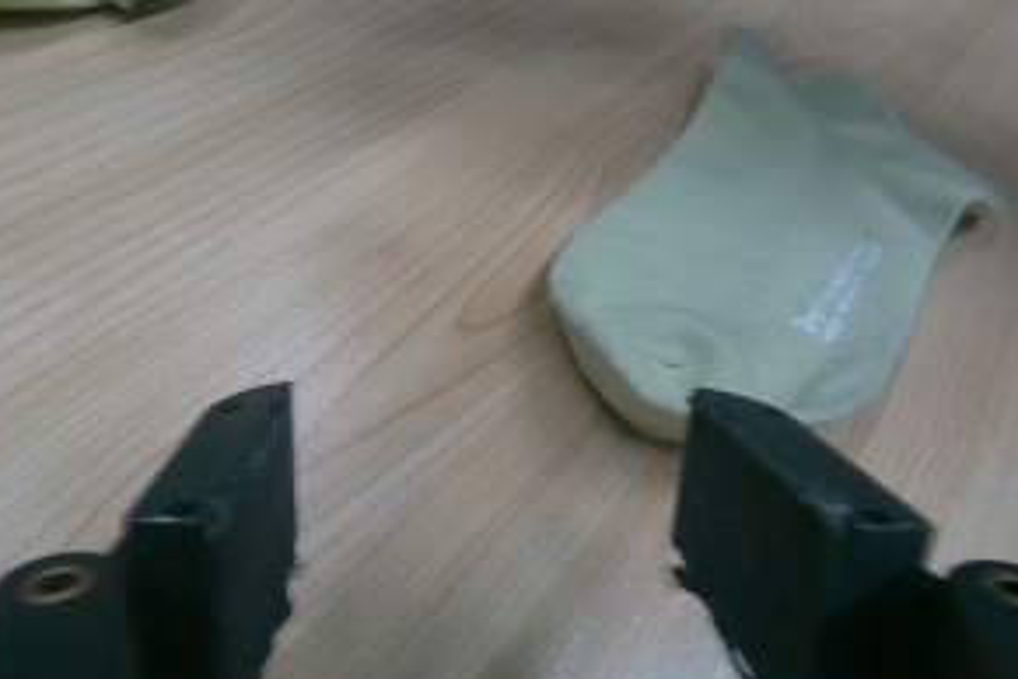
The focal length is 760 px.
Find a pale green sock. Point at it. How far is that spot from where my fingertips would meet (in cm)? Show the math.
Where the fingertips would meet: at (484, 471), depth ~ 11.4 cm
Pale green sock: at (736, 285), depth ~ 18.4 cm
Forward = object depth - fingertip depth = 18.4 - 11.4 = 7.0 cm
Right of the fingertips ~ 6.7 cm
Down from the fingertips ~ -4.0 cm
Straight-line distance = sqrt(forward**2 + right**2 + down**2) = sqrt(7.0**2 + 6.7**2 + (-4.0)**2) = 10.5 cm
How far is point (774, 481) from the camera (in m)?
0.078
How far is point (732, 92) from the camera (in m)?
0.225
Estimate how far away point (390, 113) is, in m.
0.200
